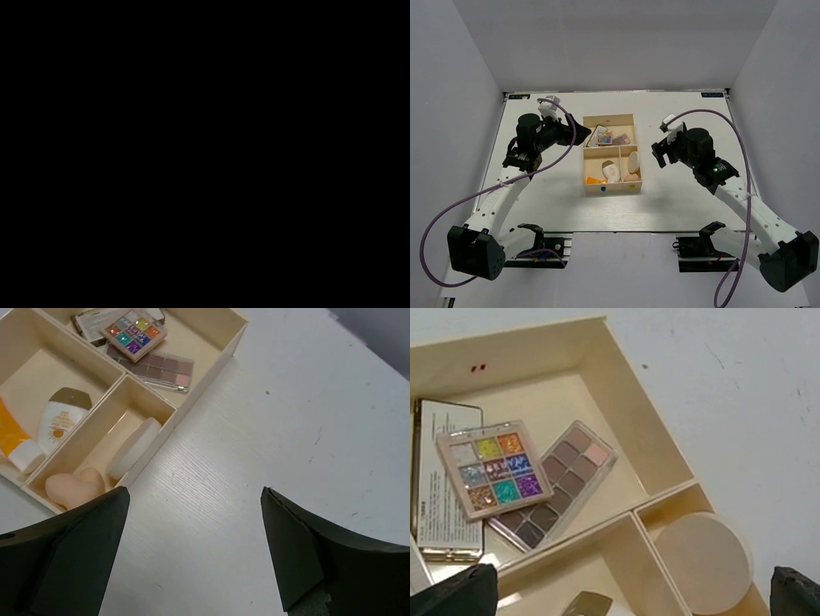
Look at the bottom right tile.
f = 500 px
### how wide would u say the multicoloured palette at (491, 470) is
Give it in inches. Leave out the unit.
2.7

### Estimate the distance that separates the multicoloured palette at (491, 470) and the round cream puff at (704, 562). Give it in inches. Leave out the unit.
7.3

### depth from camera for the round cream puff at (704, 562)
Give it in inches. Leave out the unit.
16.3

